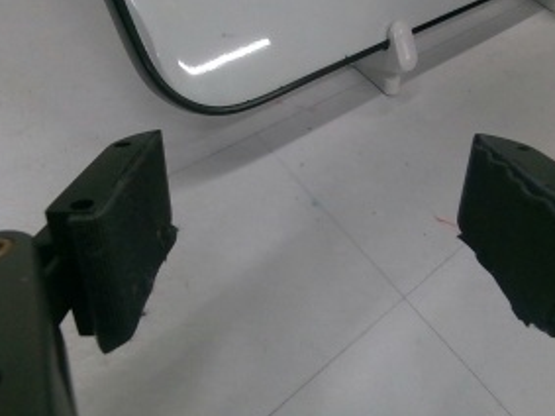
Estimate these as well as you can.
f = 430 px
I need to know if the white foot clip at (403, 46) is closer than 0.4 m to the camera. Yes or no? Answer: yes
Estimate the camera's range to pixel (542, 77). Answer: about 0.24 m
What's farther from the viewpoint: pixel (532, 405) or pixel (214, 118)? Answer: pixel (214, 118)
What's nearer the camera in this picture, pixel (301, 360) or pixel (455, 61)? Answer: pixel (301, 360)
